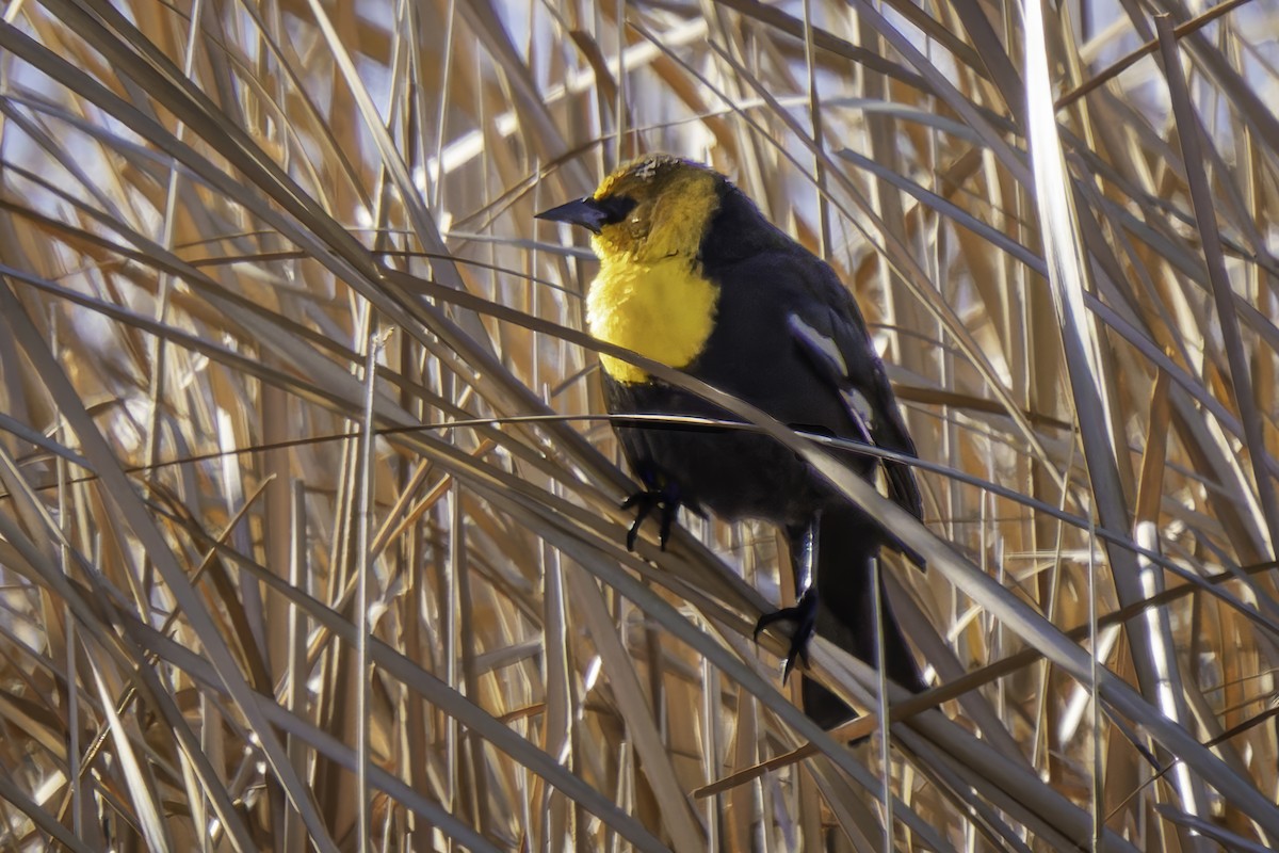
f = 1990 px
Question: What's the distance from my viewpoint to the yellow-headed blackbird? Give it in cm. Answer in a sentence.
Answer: That's 71 centimetres.

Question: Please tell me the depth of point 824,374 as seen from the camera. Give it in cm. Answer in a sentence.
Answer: It's about 72 centimetres away.

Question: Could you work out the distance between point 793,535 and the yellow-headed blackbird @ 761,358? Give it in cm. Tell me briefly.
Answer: ~9 centimetres

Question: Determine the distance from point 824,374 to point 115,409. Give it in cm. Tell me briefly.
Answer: ~29 centimetres

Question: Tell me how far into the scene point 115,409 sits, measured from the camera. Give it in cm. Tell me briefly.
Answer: 80 centimetres from the camera.

